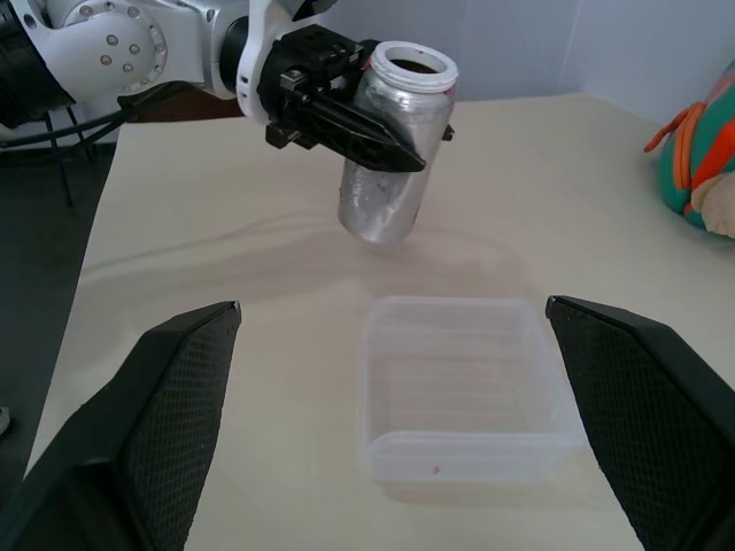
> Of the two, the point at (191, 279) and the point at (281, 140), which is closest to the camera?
The point at (281, 140) is closer to the camera.
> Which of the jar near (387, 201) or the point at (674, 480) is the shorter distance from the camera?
It's the point at (674, 480).
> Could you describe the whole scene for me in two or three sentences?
A white robot arm with a black gripper holds a silvery jar with a white rim above a pale tabletop. Below it sits an empty clear plastic container, framed by the dark jaws of another gripper in the foreground. A colourful green and orange object is partly visible at the right edge.
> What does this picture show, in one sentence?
It shows a robot arm holding a silvery jar over a light table near an empty clear plastic container, seen from between another gripper's black jaws.
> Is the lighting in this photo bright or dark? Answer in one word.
Bright
